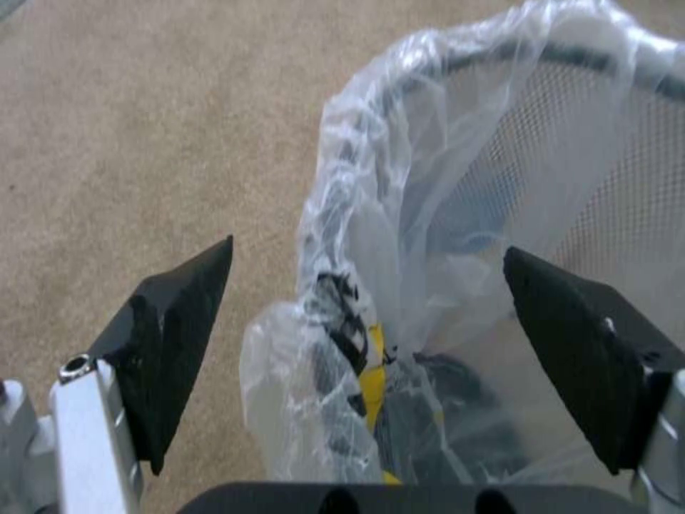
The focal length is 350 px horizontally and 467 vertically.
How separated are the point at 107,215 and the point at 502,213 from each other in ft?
1.439

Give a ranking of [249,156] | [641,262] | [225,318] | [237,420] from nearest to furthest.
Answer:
[641,262] < [237,420] < [225,318] < [249,156]

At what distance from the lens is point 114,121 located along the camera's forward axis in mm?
484

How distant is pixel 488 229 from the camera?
23.4cm

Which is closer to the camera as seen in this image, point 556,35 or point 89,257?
point 556,35

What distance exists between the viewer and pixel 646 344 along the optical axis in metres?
0.079

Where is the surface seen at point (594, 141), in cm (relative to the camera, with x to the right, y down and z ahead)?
(13.8, -4.9, 18.9)

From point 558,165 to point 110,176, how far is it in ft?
1.620

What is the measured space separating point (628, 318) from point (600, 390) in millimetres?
16

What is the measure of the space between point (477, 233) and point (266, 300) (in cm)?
24.0

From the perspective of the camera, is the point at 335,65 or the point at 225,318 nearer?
the point at 225,318

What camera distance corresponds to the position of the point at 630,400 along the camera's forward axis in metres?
0.077

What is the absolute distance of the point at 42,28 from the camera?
0.556m

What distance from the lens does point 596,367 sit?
0.086m

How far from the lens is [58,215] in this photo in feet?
1.346

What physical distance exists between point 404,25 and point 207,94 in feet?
1.210

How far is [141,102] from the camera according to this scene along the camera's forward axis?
50.6 centimetres

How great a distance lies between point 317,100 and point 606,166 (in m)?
0.417

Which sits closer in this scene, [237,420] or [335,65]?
[237,420]

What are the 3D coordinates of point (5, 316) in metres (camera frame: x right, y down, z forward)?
(-0.352, 0.044, 0.353)

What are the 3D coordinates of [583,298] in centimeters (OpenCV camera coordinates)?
(6.4, 0.8, 9.2)

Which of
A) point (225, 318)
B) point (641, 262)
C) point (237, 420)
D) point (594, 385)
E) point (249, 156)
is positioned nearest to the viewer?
point (594, 385)

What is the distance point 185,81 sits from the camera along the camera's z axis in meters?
0.530
